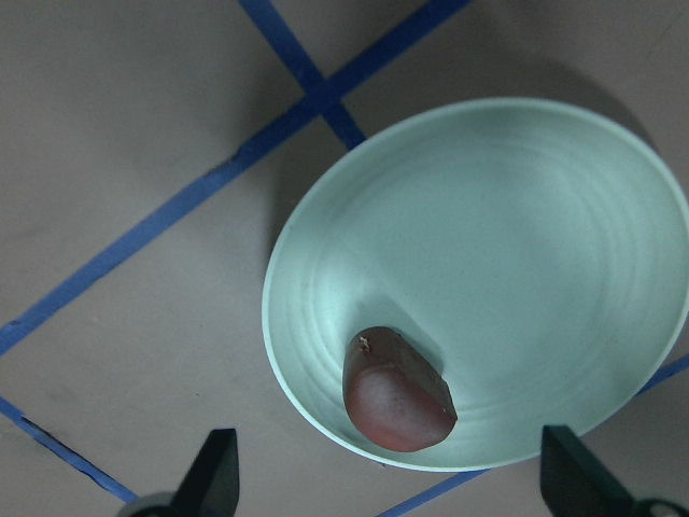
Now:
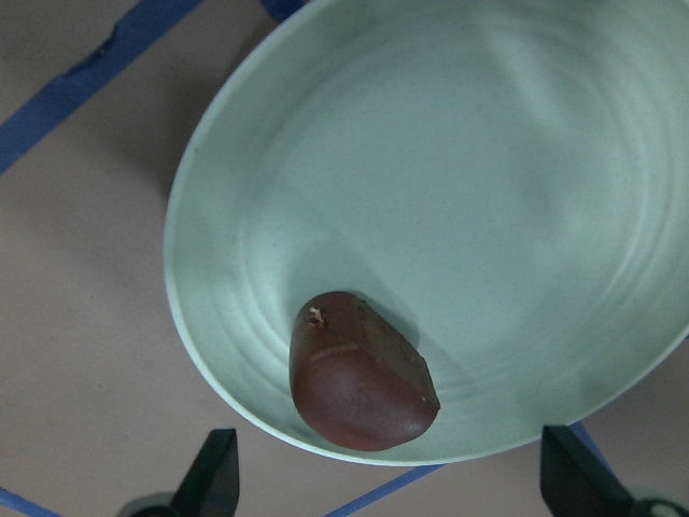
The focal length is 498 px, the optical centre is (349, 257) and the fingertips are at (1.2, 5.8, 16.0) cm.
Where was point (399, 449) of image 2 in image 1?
[427, 457]
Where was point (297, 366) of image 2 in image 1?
[349, 380]
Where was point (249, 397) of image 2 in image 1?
[311, 405]
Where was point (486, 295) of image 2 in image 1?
[495, 334]
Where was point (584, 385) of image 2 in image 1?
[579, 408]
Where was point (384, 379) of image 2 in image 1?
[414, 392]
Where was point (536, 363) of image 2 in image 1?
[539, 391]
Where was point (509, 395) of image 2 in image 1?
[518, 417]
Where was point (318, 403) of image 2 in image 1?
[363, 408]
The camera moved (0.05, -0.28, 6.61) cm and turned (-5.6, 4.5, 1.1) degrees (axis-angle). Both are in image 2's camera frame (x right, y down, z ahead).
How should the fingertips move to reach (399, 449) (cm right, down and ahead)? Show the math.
Match in image 1: (427, 457)
Lens distortion: small
Without the rotation = (427, 457) rotated by (5.6, -4.5, -1.1) degrees = (389, 400)
Shift in y = 400 - 449 = -49 px
Pixels from centre = 400 - 257 = 143 px
Depth = (focal length * move down - pixels from centre * move ahead) / shift = (498 * (-0.28) - 143 * 6.61) / (-49) = (-139.44 - 945.23) / (-49) = -1084.67 / (-49) = 22.1 cm
Right of the camera = (x - centre x) * depth / focal length = (399 - 349) * 22.1 / 498 = 2.2 cm
Down from the camera = (y - centre y) * depth / focal length = (449 - 257) * 22.1 / 498 = 8.5 cm
From the fingertips = (right, down, depth) - fingertips = (2.2, 8.5, 22.1) - (1.2, 5.8, 16.0) = (1.0, 2.7, 6.1) cm
Between the fingers? no
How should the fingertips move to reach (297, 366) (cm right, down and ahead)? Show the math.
Match in image 1: (349, 380)
Lens distortion: small
Without the rotation = (349, 380) rotated by (5.6, -4.5, -1.1) degrees = (312, 330)
Shift in y = 330 - 366 = -36 px
Pixels from centre = 330 - 257 = 73 px
Depth = (focal length * move down - pixels from centre * move ahead) / shift = (498 * (-0.28) - 73 * 6.61) / (-36) = (-139.44 - 482.53) / (-36) = -621.97 / (-36) = 17.3 cm
Right of the camera = (x - centre x) * depth / focal length = (297 - 349) * 17.3 / 498 = -1.8 cm
Down from the camera = (y - centre y) * depth / focal length = (366 - 257) * 17.3 / 498 = 3.8 cm
From the fingertips = (right, down, depth) - fingertips = (-1.8, 3.8, 17.3) - (1.2, 5.8, 16.0) = (-3.0, -2.0, 1.3) cm
Between the fingers? no
